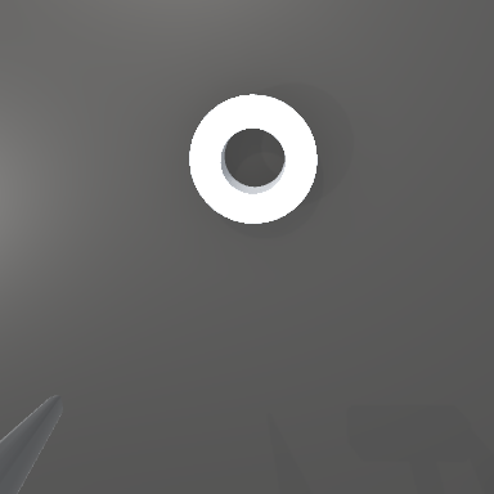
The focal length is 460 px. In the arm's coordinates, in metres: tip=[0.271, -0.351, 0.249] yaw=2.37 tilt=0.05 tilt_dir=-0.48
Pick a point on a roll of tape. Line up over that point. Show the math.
Roll of tape: at (241, 194)
Spot straight below the gripper: (285, 218)
Error right in the image ~ -0.022 m
Error up in the image ~ 0.017 m
Image right, in the arm's axes = (cos(yaw), sin(yaw)) = (cos(2.37), sin(2.37)) = (-0.717, 0.697)
Image up, in the arm's axes = (-sin(yaw), cos(yaw)) = (-0.697, -0.717)
Move = error right * image right + error up * image up = -0.022 * (-0.717, 0.697) + 0.017 * (-0.697, -0.717) = (0.004, -0.028) m
New position = tip + move = (0.271, -0.351) + (0.004, -0.028) = (0.275, -0.379) m
Length of the move = sqrt(0.004**2 + (-0.028)**2) = 0.028 m
Lined up before the move (within 0.02 m)? 0.028 >= 0.02, so no
